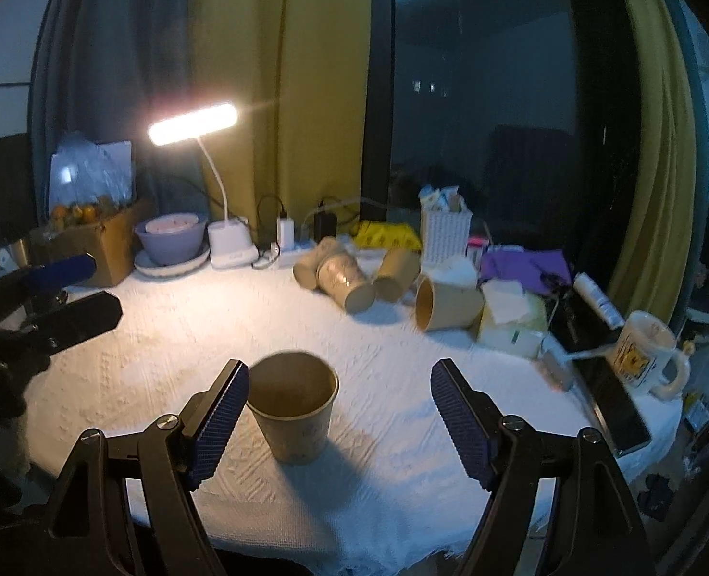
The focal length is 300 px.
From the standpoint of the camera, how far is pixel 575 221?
0.881 m

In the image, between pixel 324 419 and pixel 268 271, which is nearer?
pixel 324 419

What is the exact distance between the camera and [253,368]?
214mm

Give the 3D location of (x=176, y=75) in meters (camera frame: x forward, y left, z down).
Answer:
(0.397, 0.351, -0.428)

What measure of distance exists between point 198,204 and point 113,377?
0.437m

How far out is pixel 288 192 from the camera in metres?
0.592

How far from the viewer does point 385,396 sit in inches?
11.88

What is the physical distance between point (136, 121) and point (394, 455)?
31.62 inches

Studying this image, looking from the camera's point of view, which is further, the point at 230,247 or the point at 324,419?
the point at 230,247

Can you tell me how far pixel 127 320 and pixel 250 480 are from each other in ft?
1.108

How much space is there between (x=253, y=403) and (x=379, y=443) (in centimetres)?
12.3

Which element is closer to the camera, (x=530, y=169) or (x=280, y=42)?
(x=280, y=42)

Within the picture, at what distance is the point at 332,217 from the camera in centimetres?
59.8

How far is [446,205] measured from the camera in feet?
1.891

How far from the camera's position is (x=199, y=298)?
1.478ft

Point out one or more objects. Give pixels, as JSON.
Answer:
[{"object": "mug", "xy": [645, 353]}, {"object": "table", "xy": [441, 430]}, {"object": "phone", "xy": [616, 397]}]

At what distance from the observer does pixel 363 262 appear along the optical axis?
615 millimetres

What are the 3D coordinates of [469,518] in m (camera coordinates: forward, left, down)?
(0.173, -0.097, 0.187)
